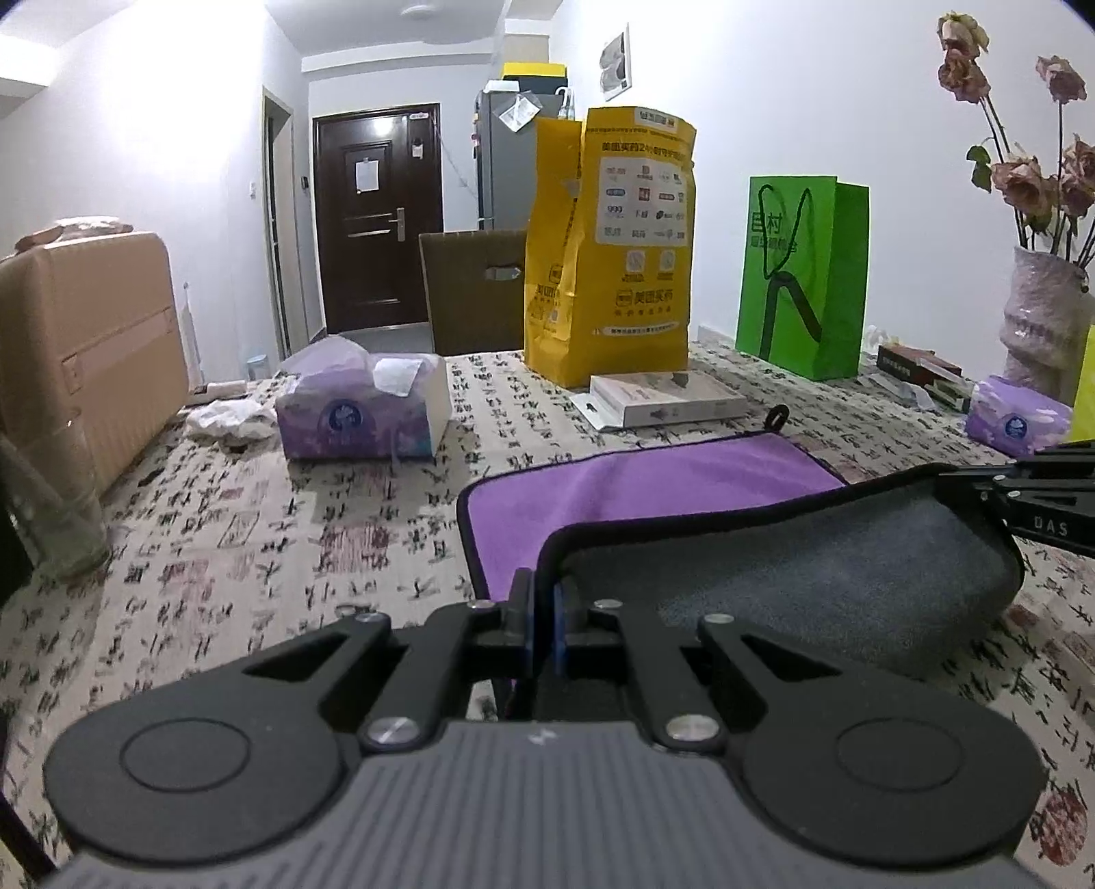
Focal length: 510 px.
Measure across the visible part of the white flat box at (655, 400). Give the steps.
Physical span ~ 14.8 cm
Edge pixels: (591, 403), (745, 396)
Span in the image = sqrt((745 - 591)**2 + (403 - 396)**2) = 154 px
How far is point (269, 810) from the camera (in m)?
0.039
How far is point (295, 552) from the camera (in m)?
0.284
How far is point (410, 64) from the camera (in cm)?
336.4
